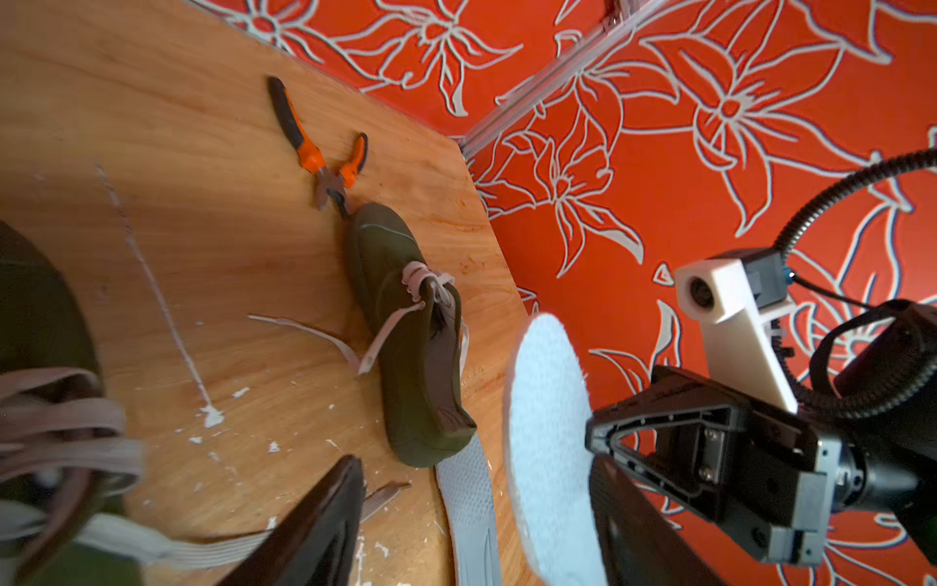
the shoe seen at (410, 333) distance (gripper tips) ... 19.8 cm.
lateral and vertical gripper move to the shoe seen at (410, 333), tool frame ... Left: 5.5 cm, then down: 7.7 cm.
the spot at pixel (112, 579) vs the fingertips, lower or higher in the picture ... Lower.
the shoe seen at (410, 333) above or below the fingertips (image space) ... Above.
